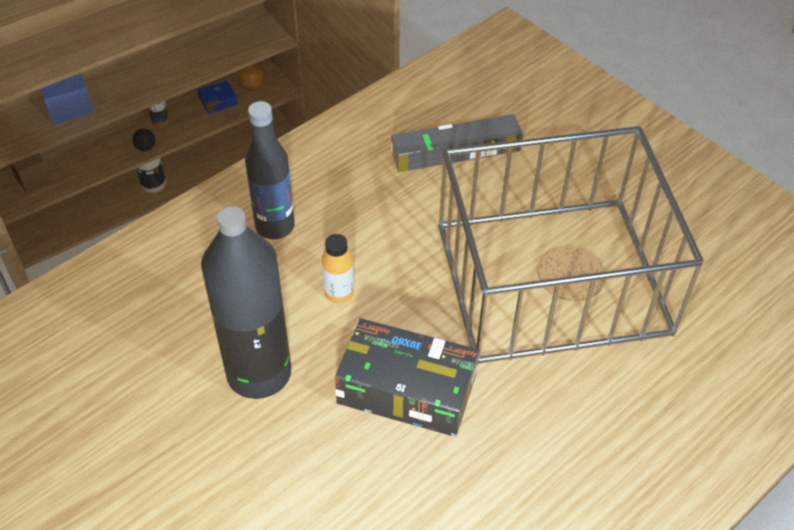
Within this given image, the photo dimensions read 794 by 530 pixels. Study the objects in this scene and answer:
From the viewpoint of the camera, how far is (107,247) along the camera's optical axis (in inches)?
58.75

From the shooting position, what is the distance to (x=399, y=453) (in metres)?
1.285

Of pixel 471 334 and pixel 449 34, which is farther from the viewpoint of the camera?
pixel 449 34

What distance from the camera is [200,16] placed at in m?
2.337

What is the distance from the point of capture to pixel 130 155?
2.525 metres

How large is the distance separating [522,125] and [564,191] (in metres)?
0.204

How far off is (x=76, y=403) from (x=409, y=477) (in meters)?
0.447

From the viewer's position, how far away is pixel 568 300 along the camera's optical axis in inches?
56.58

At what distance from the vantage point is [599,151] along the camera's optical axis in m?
1.624

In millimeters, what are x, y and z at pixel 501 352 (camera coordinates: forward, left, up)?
(1382, -142, -119)

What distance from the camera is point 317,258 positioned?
1.482 metres

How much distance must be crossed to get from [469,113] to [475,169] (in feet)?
0.893

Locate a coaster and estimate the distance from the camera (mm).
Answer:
(568, 267), 1471 mm

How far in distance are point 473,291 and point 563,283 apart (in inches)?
4.96

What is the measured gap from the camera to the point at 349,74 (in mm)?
2374

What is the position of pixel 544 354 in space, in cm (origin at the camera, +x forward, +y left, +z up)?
(138.0, -20.0, -12.2)

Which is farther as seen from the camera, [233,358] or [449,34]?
[449,34]

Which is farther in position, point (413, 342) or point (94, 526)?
point (413, 342)
